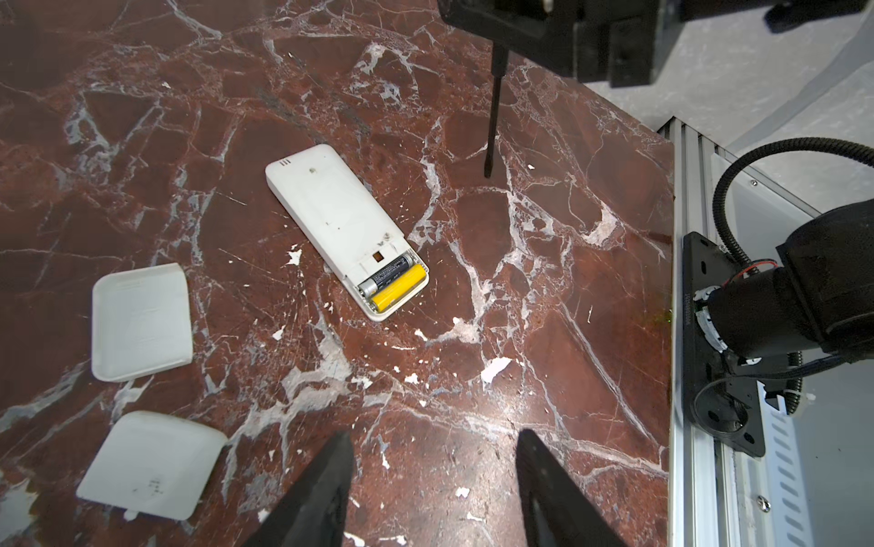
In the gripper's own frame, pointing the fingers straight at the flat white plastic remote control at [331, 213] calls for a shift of 0.07m left and 0.03m up.
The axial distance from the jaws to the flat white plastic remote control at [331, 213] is 0.15m.
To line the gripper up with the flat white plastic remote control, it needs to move 0.07m left.
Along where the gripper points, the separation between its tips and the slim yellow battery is 0.12m.
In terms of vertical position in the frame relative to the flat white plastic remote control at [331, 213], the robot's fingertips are further down.
